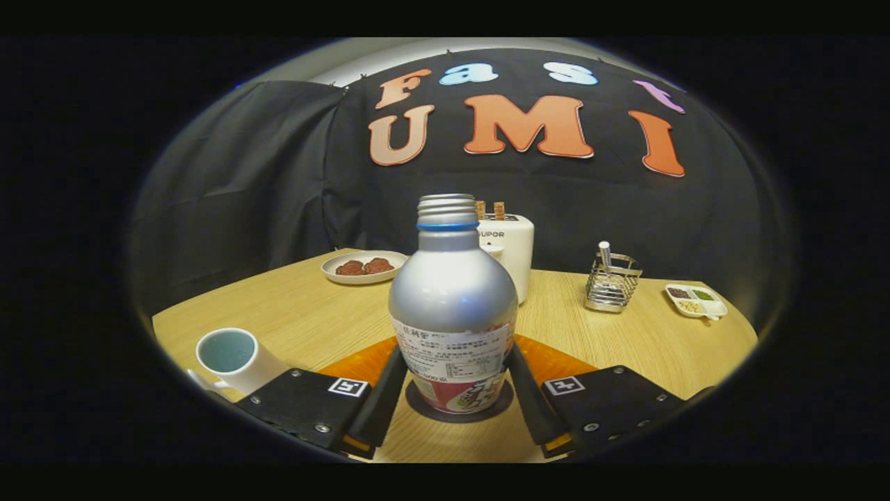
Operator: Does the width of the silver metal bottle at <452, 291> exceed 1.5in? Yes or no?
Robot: Yes
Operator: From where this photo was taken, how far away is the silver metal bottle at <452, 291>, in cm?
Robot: About 9.3cm
